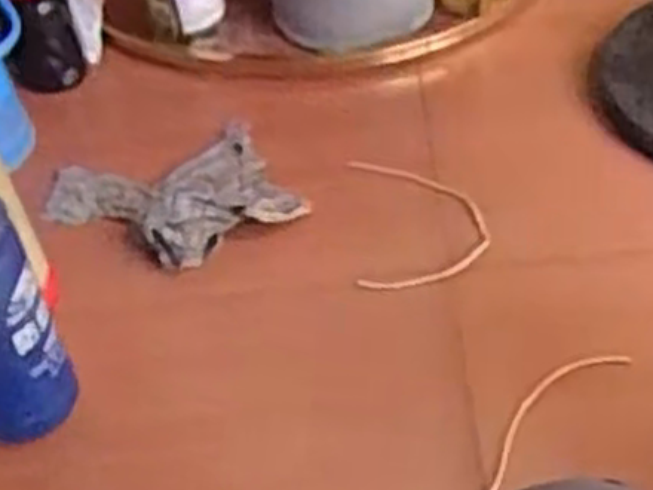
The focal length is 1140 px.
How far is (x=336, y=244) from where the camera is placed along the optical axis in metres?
1.210

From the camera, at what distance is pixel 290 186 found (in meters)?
1.239

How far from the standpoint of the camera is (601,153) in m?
1.296

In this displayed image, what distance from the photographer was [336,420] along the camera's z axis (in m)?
1.051

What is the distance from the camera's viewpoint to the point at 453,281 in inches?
45.75

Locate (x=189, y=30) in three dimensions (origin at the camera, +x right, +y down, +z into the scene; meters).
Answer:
(-0.159, -0.250, 1.378)

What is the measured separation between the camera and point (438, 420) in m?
1.019

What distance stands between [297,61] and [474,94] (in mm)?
213

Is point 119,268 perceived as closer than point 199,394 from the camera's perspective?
No

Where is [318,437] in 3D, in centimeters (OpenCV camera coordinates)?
(-0.8, 17.6, 104.0)

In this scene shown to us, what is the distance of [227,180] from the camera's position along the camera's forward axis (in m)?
1.257

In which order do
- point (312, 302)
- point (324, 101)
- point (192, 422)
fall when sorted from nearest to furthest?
point (192, 422), point (312, 302), point (324, 101)

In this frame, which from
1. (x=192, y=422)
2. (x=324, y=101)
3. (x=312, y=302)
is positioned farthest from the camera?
(x=324, y=101)

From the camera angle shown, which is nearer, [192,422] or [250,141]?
[192,422]

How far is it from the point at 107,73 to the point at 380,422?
1.919ft

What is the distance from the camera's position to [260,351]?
113.6 centimetres

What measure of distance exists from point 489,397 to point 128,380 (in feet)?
1.138

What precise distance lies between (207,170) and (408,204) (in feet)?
0.729

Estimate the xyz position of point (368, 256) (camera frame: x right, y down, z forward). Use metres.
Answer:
(0.044, 0.012, 1.190)

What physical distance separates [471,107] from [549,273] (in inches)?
11.67

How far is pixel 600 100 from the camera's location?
1.328 meters

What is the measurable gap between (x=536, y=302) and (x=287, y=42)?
46.8 cm

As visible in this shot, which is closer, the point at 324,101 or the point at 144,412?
the point at 144,412
